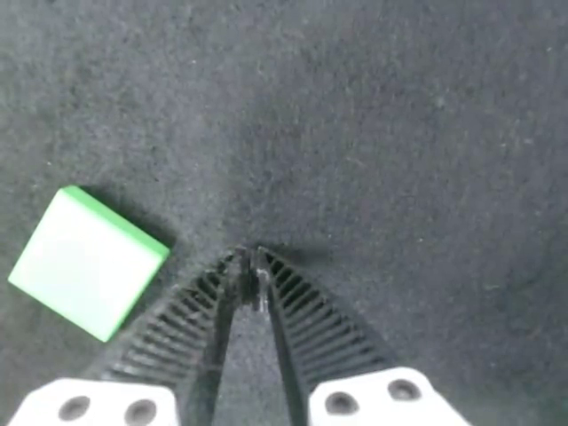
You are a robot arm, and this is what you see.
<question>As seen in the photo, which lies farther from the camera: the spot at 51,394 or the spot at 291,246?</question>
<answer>Probably the spot at 291,246.</answer>
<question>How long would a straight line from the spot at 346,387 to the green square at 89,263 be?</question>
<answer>About 8.3 centimetres apart.</answer>
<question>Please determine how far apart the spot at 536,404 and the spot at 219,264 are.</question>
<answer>Close to 10.9 centimetres.</answer>
